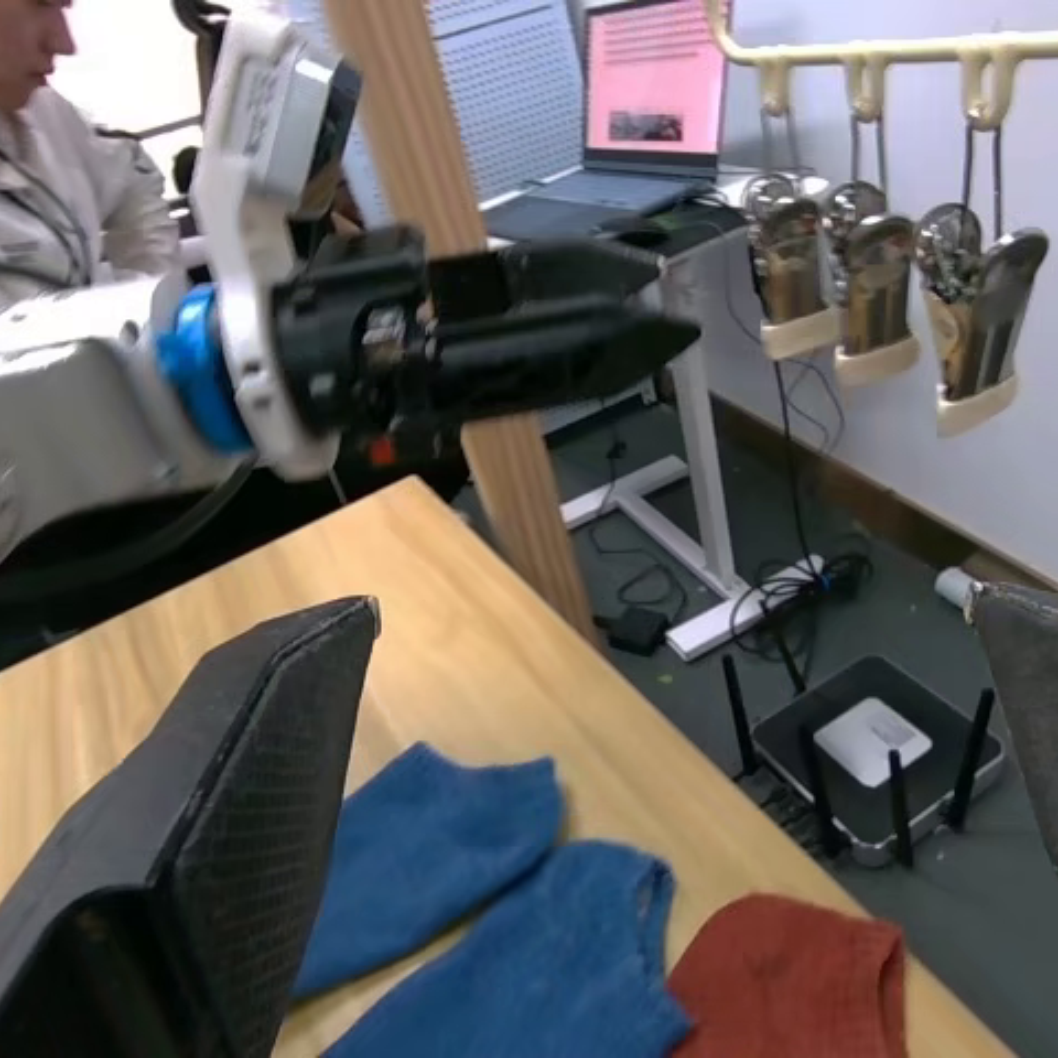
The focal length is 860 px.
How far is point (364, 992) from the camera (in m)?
0.30
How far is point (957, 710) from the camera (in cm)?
101.6
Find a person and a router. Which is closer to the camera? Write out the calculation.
Person: pixel (29, 155), depth ≈ 88.4 cm
Router: pixel (867, 739), depth ≈ 100.8 cm
Depths: 88.4 < 100.8
Closer: person
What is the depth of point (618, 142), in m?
1.35
